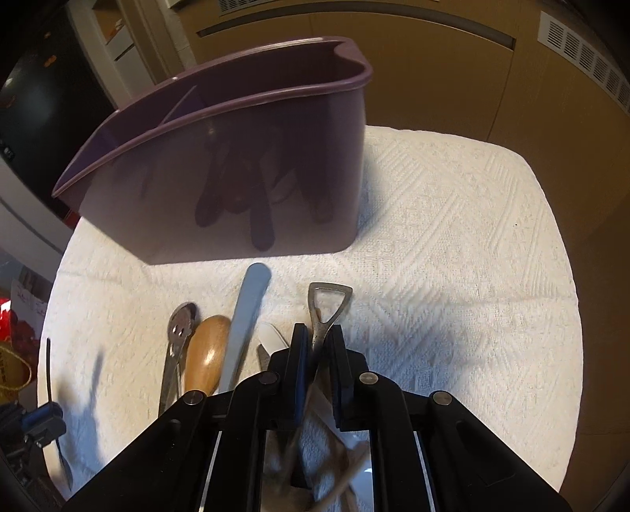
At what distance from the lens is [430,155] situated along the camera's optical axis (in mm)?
170

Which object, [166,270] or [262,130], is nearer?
[262,130]

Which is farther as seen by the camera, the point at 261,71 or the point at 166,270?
the point at 166,270

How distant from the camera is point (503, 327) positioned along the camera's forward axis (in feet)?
0.353

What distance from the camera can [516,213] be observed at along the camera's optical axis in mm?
137

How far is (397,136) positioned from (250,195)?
0.164 meters

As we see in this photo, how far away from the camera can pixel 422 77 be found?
5.62 inches

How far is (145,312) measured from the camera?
0.469 ft

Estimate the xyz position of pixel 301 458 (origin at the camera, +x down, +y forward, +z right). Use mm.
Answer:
(95, 93, -8)

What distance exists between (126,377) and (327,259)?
16.9cm

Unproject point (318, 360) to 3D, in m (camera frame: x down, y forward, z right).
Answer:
(0.046, 0.113, 0.001)

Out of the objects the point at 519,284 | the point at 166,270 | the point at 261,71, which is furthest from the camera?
the point at 166,270

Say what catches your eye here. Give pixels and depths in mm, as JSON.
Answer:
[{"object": "bottle opener", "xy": [327, 303], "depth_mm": 130}]

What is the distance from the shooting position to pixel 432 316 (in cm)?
11.8

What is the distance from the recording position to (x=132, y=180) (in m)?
0.066

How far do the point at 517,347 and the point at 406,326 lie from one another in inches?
2.98

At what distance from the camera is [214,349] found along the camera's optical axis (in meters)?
0.117

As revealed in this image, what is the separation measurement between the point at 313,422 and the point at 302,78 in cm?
17.2
